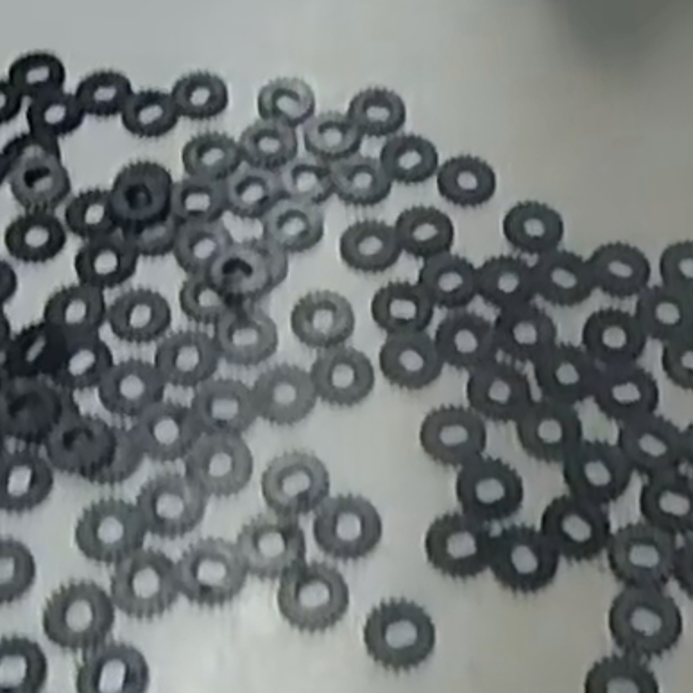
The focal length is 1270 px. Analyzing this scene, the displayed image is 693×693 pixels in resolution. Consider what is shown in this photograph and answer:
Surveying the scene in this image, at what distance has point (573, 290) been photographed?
0.223m

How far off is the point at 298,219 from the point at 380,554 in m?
0.065

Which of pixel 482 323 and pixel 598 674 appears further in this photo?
pixel 482 323

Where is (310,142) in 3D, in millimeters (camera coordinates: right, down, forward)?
(-7, -39, 239)

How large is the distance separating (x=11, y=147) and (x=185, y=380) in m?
0.059

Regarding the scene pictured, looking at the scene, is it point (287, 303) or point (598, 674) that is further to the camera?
point (287, 303)

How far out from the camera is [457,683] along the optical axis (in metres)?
0.192

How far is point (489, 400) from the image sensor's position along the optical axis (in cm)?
21.3

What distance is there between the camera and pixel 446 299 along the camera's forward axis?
0.727 feet

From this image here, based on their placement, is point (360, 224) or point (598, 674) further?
point (360, 224)

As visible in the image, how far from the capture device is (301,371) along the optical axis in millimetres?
215

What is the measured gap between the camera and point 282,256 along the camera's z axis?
0.226 m

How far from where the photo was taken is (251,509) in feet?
0.668

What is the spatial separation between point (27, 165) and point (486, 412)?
0.315 feet

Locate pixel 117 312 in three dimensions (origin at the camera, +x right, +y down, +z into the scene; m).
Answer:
(-0.040, -0.006, 0.220)

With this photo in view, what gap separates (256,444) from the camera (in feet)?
0.685

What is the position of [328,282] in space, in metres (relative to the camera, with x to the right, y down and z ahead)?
(-0.003, -0.011, 0.224)

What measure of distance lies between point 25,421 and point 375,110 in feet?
0.291

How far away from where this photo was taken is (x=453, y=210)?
9.11 inches

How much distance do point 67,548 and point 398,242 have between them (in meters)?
0.078
